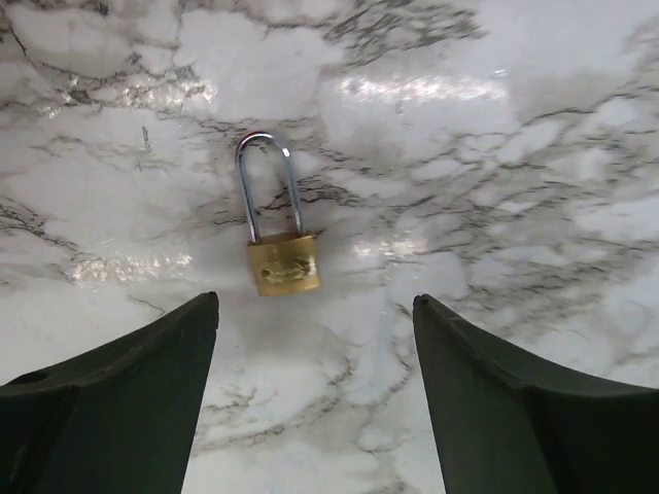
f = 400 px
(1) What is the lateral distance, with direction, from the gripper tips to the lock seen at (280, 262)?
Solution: left by 1.7 cm
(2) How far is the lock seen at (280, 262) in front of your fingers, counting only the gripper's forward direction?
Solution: 3.2 cm
